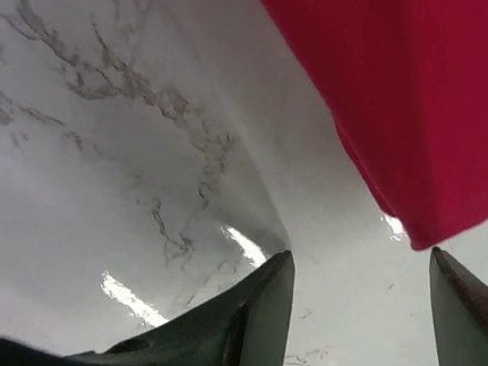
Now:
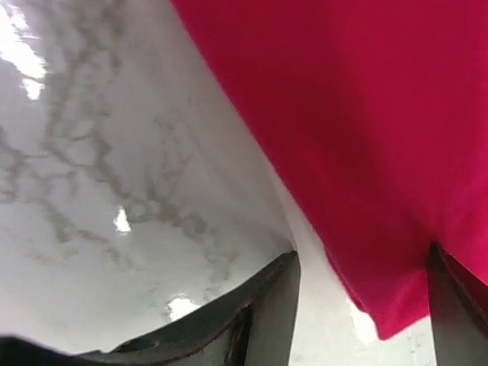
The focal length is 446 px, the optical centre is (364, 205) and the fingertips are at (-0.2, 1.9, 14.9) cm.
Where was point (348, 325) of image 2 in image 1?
[373, 224]
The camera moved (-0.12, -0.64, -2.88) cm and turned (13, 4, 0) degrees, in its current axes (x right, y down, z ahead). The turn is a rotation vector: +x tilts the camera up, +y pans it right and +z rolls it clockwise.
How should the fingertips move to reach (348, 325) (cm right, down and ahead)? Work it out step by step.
Match in image 1: (373, 224)
Lens distortion: small
With the camera's turn undone = (373, 224) rotated by (-13, -4, 0) degrees = (341, 328)
Parallax in x = 341 - 348 = -7 px, too small to triangulate
Depth ≈ 18.2 cm
Right of the camera = (x - centre x) * depth / focal length = (348 - 364) * 18.2 / 446 = -0.7 cm
Down from the camera = (y - centre y) * depth / focal length = (325 - 205) * 18.2 / 446 = 4.9 cm
Offset = (right, down, depth) - fingertips = (-0.7, 4.9, 18.2) - (-0.2, 1.9, 14.9) = (-0.5, 3.0, 3.3) cm
If I closed now, would that point be between the fingertips? no
